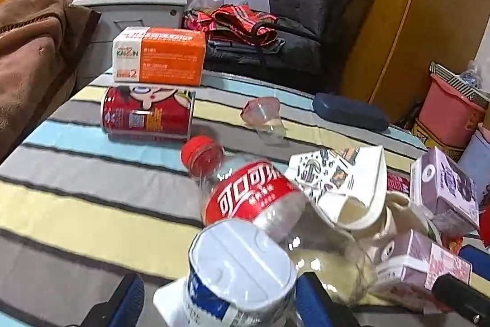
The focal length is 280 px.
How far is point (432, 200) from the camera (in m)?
0.16
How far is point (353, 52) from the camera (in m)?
0.81
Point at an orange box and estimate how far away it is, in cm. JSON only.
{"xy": [160, 56], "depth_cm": 32.6}
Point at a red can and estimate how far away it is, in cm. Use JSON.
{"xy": [146, 115], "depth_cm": 22.6}
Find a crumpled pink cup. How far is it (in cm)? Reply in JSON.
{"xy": [262, 110], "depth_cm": 28.8}
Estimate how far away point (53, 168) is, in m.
0.21
